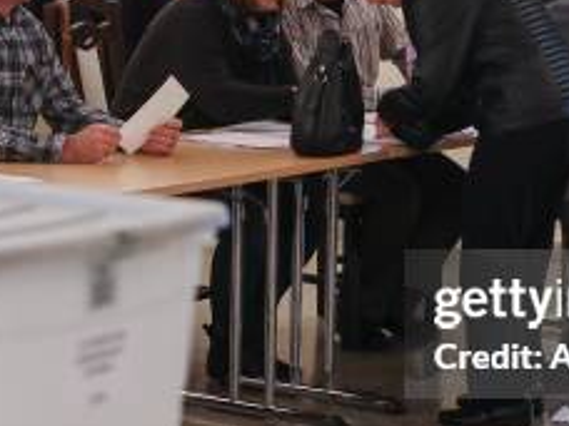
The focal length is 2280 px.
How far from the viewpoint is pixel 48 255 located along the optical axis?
5.51 ft

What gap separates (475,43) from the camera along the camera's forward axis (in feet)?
16.6

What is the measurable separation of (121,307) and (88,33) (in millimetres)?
4202

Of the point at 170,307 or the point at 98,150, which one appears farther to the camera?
the point at 98,150

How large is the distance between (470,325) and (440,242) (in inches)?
22.1

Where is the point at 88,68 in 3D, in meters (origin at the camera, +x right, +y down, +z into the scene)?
(-0.51, -0.37, 5.89)

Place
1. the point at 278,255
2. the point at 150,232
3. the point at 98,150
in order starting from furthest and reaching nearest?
the point at 278,255, the point at 98,150, the point at 150,232

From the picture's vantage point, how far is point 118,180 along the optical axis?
184 inches

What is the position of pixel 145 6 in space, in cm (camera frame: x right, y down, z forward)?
(-48, -71, 784)

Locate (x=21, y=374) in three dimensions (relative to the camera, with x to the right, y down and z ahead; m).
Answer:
(-0.20, 0.12, 1.70)

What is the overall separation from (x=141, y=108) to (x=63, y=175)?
1.91 ft

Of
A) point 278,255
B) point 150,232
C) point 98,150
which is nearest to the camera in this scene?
point 150,232

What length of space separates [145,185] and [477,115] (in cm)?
95

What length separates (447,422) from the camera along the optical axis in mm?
5428

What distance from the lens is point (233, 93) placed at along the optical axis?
5.63m

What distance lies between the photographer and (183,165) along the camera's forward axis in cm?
495

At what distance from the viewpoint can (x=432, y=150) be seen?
5563 millimetres

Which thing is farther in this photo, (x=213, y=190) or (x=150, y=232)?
(x=213, y=190)

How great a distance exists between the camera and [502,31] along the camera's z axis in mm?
5042

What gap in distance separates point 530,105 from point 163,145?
2.69 ft

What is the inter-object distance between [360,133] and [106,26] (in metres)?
1.03

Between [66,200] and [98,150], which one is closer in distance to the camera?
[66,200]

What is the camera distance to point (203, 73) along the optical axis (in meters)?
5.61
